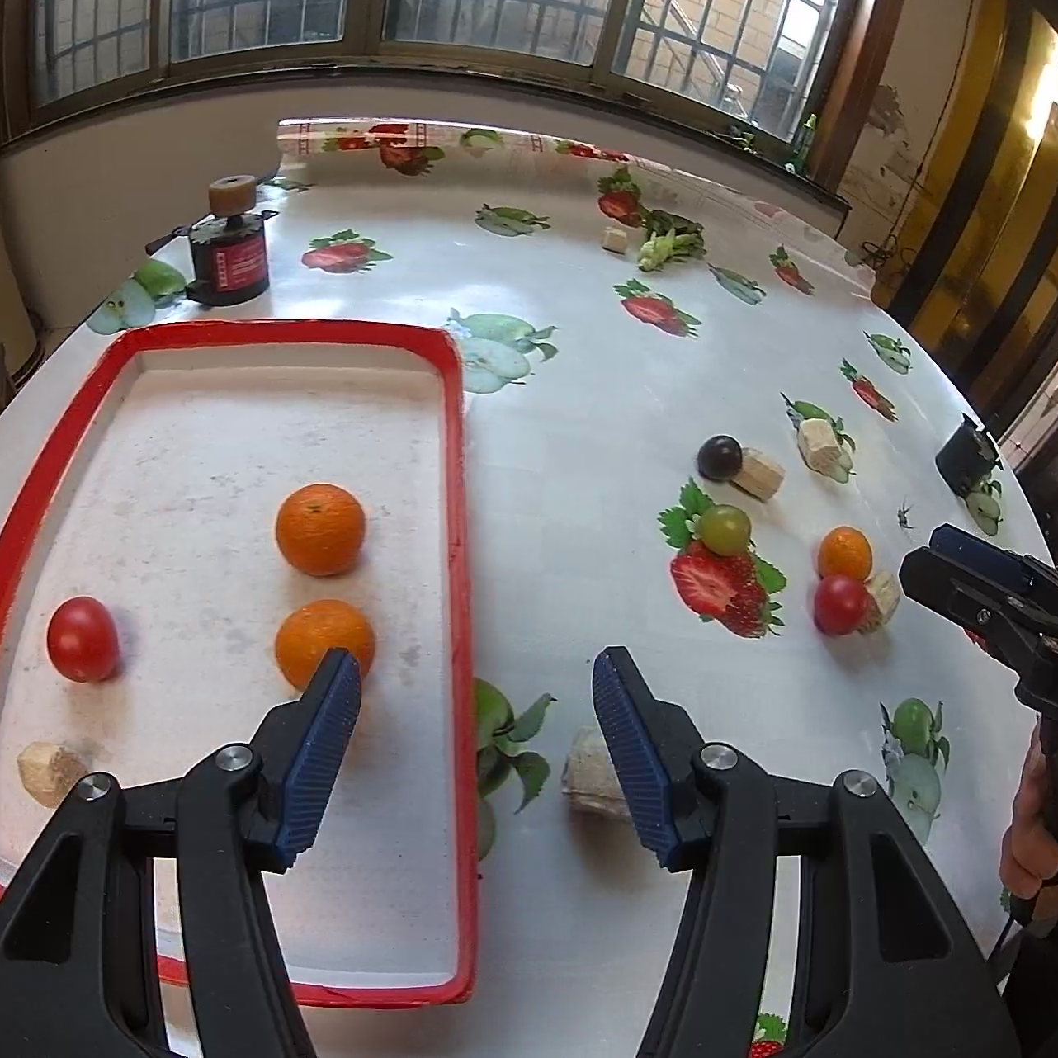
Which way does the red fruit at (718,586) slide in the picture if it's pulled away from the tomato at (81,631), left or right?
right
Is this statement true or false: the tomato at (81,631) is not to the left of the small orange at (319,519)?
false
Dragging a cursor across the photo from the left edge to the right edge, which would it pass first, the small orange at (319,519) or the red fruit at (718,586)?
the small orange
